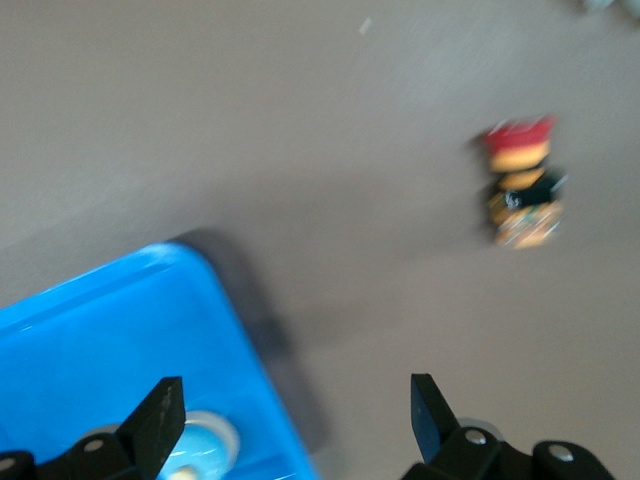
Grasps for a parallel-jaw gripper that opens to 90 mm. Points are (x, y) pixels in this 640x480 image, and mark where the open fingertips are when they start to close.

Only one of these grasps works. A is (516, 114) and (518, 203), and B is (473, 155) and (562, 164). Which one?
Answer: B

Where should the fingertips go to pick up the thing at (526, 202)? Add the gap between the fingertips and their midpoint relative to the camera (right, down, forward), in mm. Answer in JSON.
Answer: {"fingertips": [[475, 189], [564, 175]], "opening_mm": 60, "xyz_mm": [136, -41, 265]}

